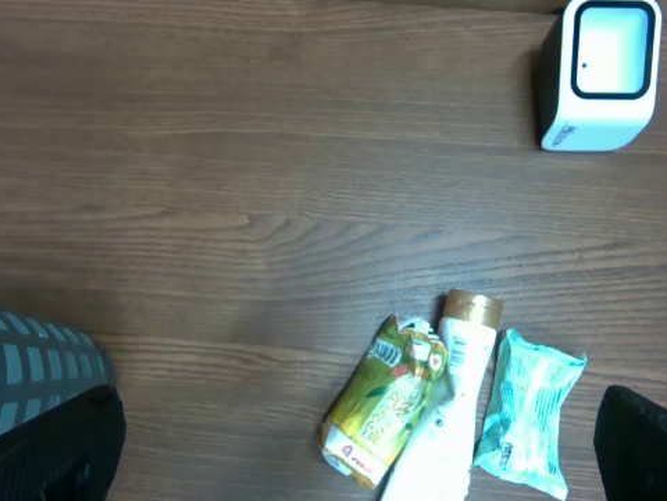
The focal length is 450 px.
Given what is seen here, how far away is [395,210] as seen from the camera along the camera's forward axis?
443 millimetres

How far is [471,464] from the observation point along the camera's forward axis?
0.39 m

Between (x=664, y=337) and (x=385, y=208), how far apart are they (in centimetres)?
29.2

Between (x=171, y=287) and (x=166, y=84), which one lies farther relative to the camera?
(x=166, y=84)

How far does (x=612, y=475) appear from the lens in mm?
82

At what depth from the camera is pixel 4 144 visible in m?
0.47

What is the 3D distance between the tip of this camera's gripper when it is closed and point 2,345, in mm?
273

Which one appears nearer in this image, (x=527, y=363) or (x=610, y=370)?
(x=527, y=363)

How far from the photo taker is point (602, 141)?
429 mm

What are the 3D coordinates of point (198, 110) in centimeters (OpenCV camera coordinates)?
(-13.9, -14.4, 47.1)

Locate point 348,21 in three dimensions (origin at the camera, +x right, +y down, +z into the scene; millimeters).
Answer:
(16, -249, 490)

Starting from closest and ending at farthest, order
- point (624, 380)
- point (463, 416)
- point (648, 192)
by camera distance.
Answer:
1. point (463, 416)
2. point (624, 380)
3. point (648, 192)

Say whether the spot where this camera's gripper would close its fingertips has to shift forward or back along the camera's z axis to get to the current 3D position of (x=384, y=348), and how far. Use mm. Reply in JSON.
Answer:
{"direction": "forward", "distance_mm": 293}

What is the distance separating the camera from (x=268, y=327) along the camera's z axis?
0.42 metres

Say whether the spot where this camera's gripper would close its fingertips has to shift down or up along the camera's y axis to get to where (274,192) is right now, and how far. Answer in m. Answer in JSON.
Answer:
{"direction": "up", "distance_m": 0.091}

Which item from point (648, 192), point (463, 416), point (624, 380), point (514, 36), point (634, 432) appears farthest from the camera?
point (514, 36)

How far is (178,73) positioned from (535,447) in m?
0.49

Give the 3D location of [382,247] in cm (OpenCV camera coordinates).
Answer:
(4.8, -0.3, 43.5)

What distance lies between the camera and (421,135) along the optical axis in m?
0.46

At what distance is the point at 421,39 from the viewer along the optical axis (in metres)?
0.48

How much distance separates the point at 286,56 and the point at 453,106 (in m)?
0.18

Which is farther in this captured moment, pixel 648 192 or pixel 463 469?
pixel 648 192

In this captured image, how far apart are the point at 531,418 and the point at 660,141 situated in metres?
0.32

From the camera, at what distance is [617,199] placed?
44.1cm

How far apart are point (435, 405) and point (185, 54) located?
42.9 centimetres

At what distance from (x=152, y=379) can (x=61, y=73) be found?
334 millimetres

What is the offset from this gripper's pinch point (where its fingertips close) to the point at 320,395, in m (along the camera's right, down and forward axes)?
(-0.015, 0.097, 0.311)
